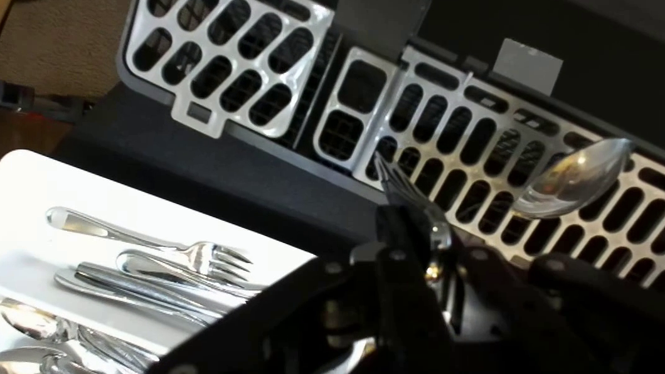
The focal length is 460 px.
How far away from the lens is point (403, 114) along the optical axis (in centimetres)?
21.8

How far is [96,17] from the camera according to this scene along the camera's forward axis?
43.77 inches

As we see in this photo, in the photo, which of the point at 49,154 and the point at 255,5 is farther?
the point at 49,154

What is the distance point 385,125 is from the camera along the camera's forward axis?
8.53 inches

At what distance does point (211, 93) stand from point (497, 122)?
5.38 inches

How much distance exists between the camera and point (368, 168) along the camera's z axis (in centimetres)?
22.7

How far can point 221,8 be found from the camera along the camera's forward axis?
211 mm

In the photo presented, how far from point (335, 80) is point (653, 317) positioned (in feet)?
0.529

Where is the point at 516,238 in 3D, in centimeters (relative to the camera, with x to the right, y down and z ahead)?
(9.0, 2.6, 22.6)

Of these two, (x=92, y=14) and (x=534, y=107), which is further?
(x=92, y=14)

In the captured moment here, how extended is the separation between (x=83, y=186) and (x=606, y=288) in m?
0.330

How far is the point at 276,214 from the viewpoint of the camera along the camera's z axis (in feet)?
1.170

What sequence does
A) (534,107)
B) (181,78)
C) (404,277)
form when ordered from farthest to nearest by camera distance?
(181,78) > (534,107) > (404,277)

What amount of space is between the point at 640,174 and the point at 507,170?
0.192ft

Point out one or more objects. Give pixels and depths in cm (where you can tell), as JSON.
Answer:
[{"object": "white divided tray", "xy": [20, 184], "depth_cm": 32.6}, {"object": "spoon", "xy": [573, 181], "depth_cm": 17.1}, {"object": "grey cutlery basket", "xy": [228, 63], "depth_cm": 22.3}, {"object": "fork", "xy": [408, 189]}]

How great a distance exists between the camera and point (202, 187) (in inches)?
14.08

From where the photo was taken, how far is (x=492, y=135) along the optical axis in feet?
0.694

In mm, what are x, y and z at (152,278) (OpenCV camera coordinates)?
(-139, 71, 352)
